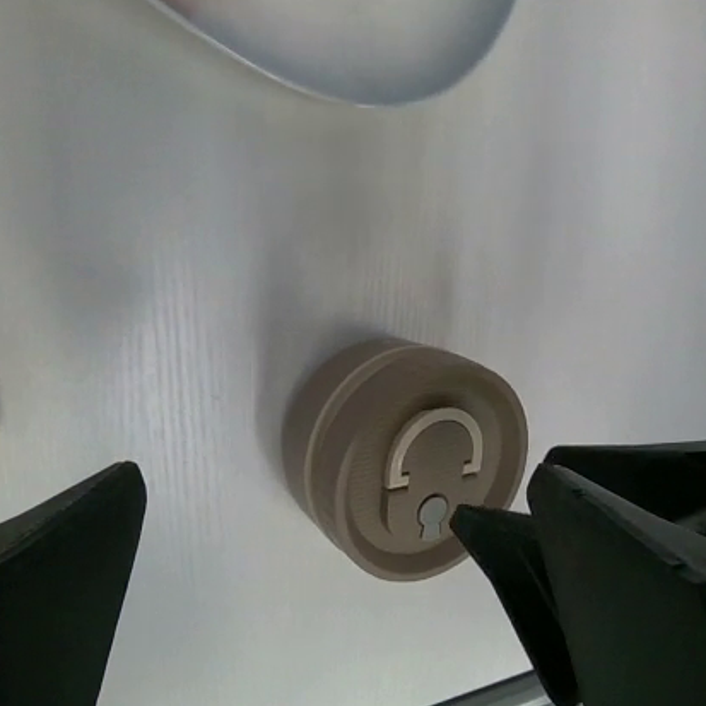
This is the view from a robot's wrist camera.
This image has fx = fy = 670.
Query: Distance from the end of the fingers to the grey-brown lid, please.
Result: approximately 160 mm
